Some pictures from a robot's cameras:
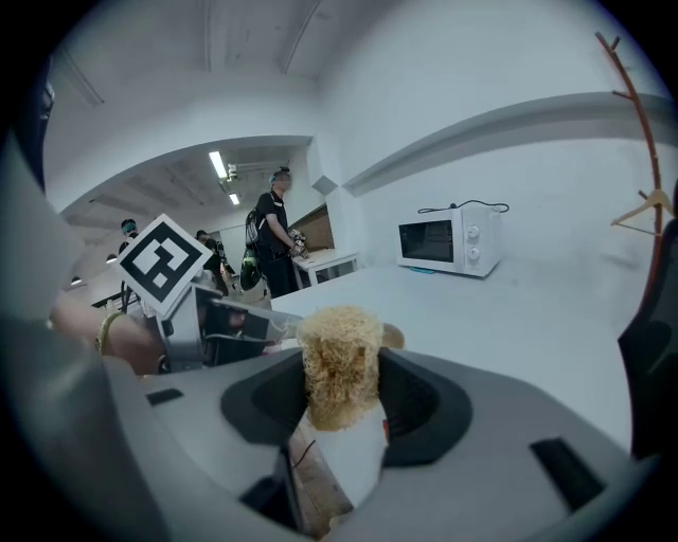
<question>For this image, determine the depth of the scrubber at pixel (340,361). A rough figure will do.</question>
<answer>0.1 meters</answer>
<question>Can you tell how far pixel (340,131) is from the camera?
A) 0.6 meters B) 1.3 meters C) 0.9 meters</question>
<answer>B)</answer>
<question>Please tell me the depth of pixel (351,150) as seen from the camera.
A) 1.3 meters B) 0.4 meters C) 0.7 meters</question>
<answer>A)</answer>
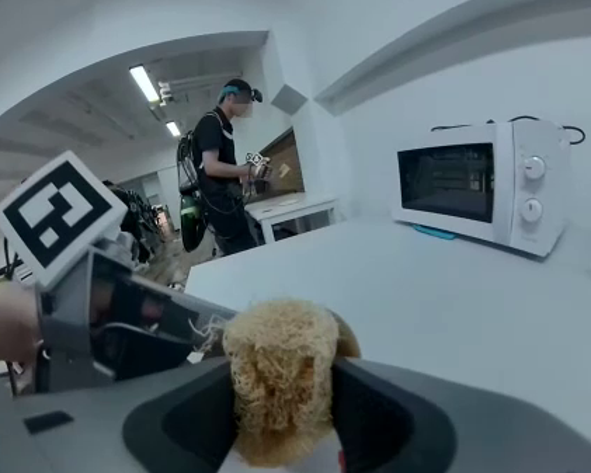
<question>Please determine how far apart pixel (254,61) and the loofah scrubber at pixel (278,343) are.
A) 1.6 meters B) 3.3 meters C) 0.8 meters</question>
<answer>B)</answer>
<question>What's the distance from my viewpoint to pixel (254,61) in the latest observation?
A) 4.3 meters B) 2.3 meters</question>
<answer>B)</answer>
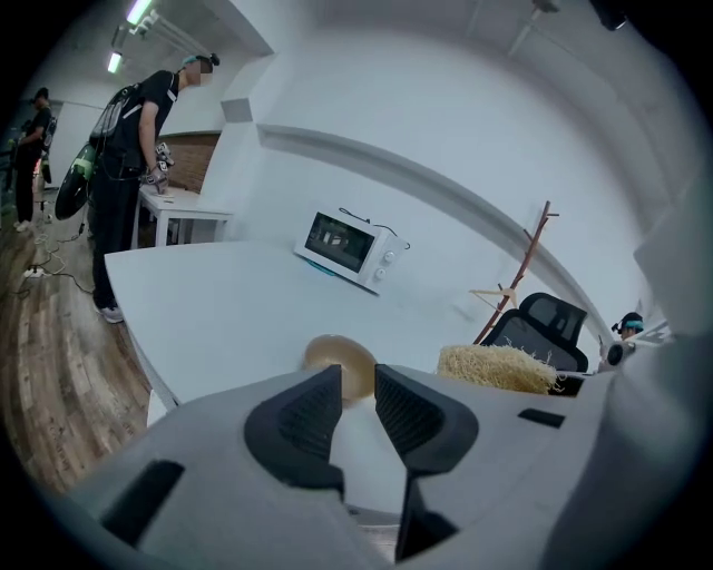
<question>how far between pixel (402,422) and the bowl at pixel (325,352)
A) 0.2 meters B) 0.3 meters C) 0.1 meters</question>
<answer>A)</answer>
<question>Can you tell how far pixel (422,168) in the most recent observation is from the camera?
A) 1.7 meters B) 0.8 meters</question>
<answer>B)</answer>
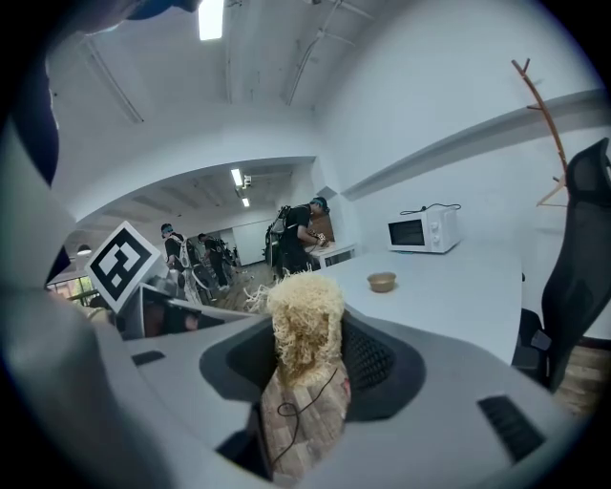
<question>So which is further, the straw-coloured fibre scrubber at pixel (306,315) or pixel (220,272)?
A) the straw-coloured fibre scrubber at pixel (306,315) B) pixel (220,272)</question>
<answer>B)</answer>
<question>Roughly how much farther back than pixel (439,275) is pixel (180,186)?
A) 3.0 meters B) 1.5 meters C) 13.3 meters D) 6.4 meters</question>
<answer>A)</answer>
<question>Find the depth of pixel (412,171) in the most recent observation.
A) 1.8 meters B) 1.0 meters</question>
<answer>B)</answer>
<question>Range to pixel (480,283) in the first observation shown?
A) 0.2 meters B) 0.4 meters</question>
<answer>B)</answer>
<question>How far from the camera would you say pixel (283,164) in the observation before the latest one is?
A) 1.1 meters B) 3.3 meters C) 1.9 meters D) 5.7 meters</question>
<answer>A)</answer>
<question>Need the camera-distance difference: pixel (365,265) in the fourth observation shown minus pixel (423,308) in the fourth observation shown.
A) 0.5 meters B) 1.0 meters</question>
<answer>A)</answer>
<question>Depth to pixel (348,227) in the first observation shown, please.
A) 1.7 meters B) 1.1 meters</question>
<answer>A)</answer>
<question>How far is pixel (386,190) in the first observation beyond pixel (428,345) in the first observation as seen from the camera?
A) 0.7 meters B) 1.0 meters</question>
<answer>B)</answer>
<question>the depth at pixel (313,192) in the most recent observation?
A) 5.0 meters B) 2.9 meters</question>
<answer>B)</answer>
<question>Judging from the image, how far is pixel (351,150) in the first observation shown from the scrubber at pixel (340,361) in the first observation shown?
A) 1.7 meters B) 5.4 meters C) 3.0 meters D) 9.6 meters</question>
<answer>A)</answer>
